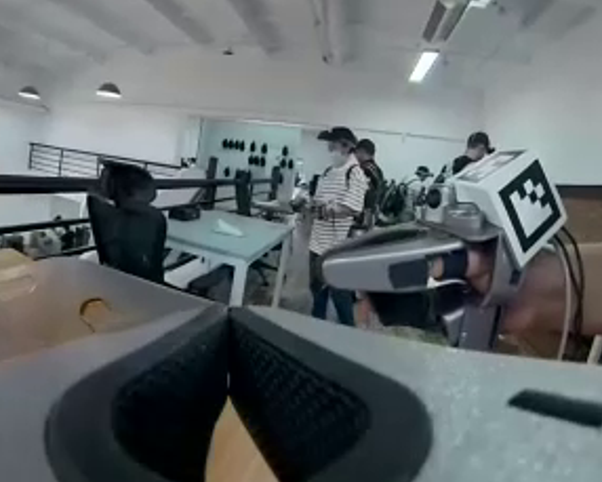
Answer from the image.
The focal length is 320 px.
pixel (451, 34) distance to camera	9.6 ft
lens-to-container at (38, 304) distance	1.4 ft
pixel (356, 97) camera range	17.8 ft
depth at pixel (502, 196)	0.7 ft
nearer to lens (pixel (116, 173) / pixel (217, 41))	pixel (116, 173)
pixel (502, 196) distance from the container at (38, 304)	2.1 ft
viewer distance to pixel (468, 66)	15.7 ft
